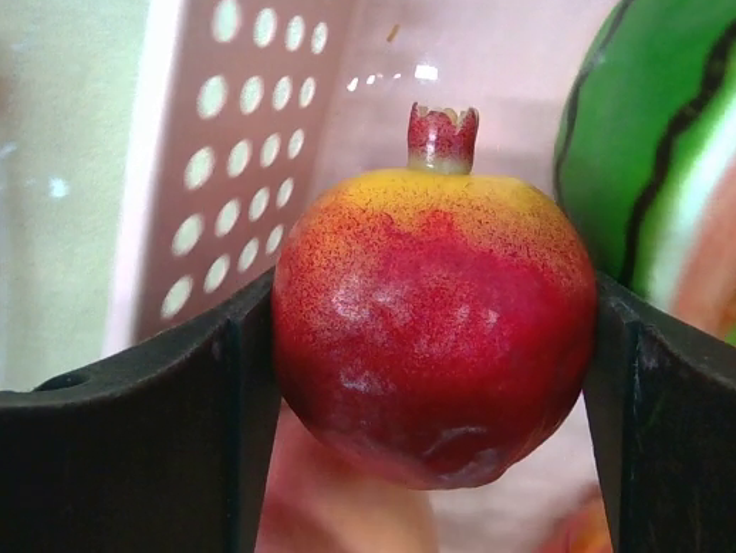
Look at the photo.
Does the width of the red fruit located at (434, 297) exceed 3 centimeters?
[A] Yes
[B] No
[A] Yes

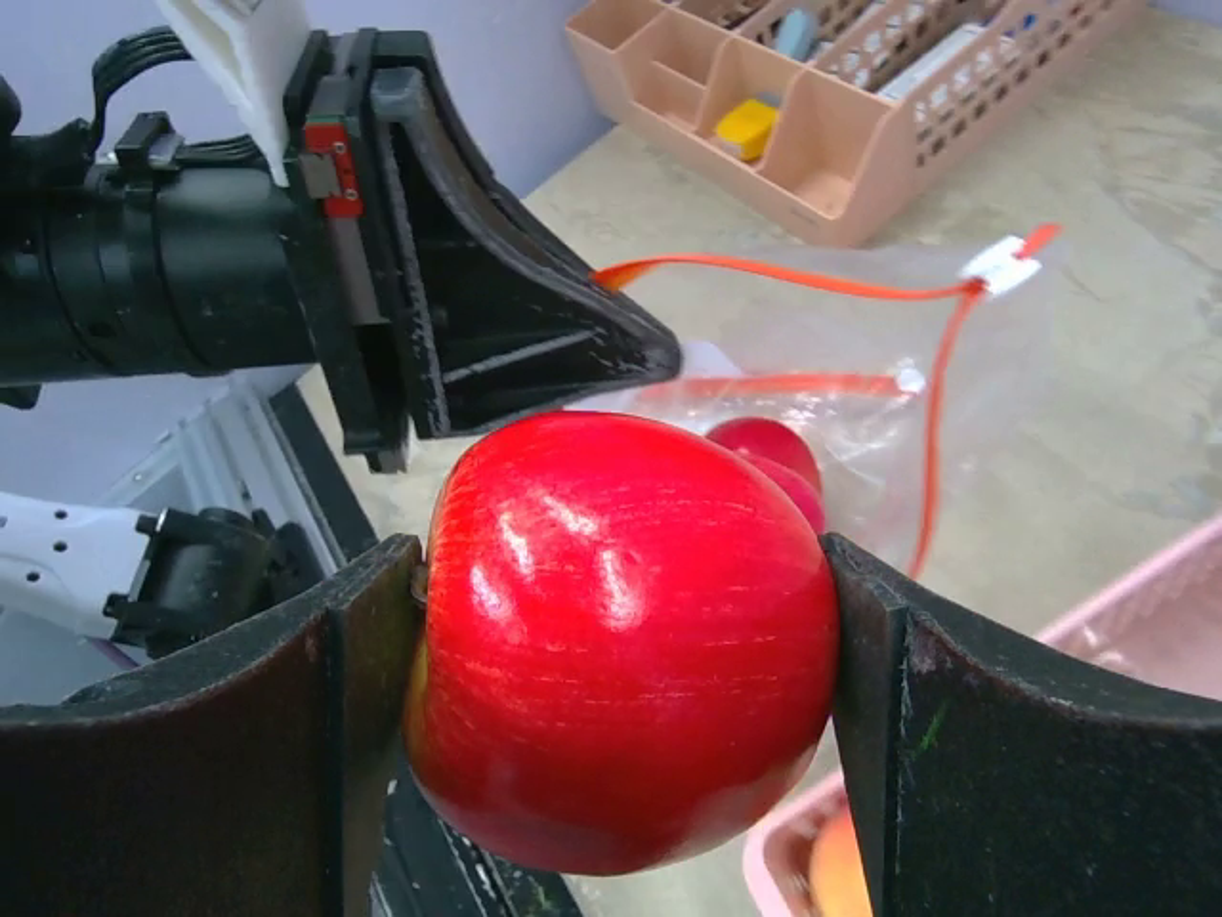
Does the width of the red apple located at (625, 673) exceed 14 centimeters?
[A] Yes
[B] No
[B] No

